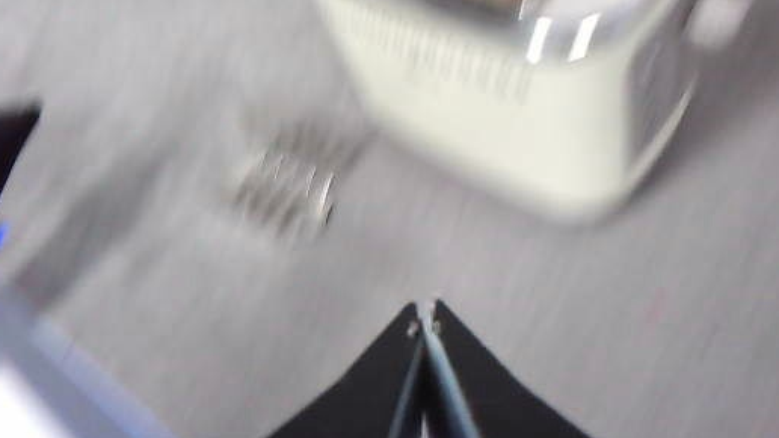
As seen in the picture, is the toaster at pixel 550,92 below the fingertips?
no
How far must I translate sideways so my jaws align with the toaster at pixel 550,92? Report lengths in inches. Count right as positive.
+2.7
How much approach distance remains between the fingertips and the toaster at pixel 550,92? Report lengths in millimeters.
269
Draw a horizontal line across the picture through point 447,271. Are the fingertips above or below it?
below
